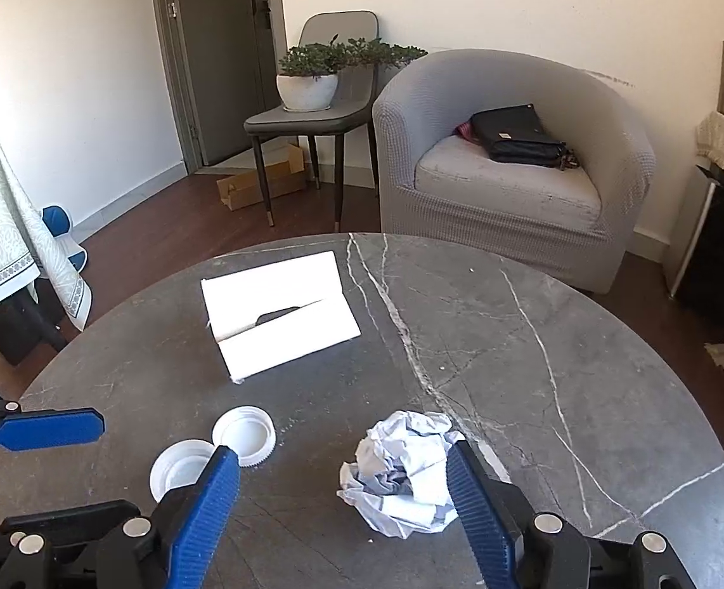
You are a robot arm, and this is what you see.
**How much extra depth does the spot at pixel [116, 72] have over the spot at pixel [26, 340], in centimetres?**
55.6 cm

**Now determine: the spot at pixel [328, 172] or the spot at pixel [306, 485], which is farther from the camera?**
the spot at pixel [328, 172]

**Quick one: depth of the spot at pixel [146, 431], in centimetres?**
18.4 cm

**Tell me how far into the scene the spot at pixel [349, 122] sits, measured from the camera. (Unit: centimetres)**
119.5 cm

**Can you estimate how far the spot at pixel [267, 426] is from the spot at pixel [349, 122], in centimetres?**
119.4 cm

**Estimate depth: the spot at pixel [267, 426]. (Unit: centimetres)**
18.2 cm

**what's the real distance the spot at pixel [116, 72] to the spot at pixel [328, 172]
(Unit: centimetres)**
132.3 cm

